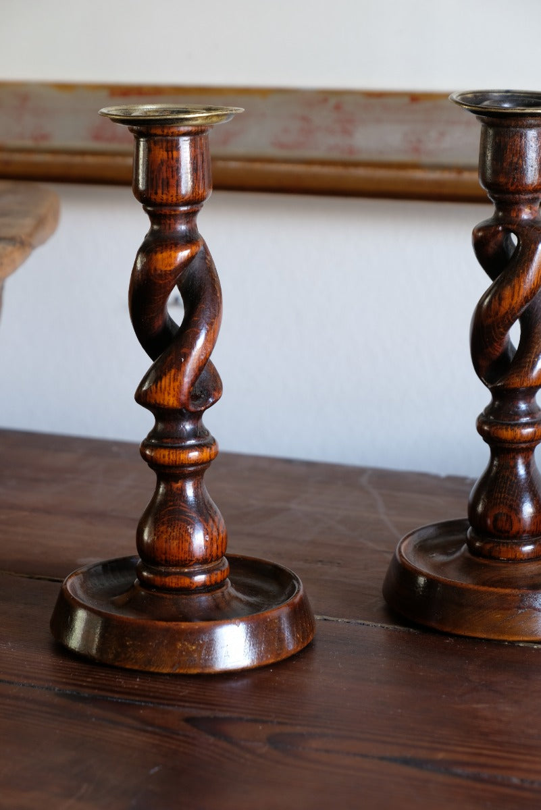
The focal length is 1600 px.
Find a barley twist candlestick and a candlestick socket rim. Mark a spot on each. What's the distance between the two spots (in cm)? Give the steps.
Barley twist candlestick: at (180, 449), depth ≈ 71.1 cm
Candlestick socket rim: at (170, 113), depth ≈ 68.6 cm
Difference in the image plane ≈ 14.5 cm
Depth difference = 71.1 - 68.6 = 2.5 cm
Distance = √(difference in the image plane² + depth difference²) = √(14.5² + 2.5²) = 14.7 cm
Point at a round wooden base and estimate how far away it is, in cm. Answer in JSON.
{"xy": [184, 620], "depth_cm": 70.4}
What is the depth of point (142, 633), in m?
0.702
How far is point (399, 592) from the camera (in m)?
0.780
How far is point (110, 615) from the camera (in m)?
0.708
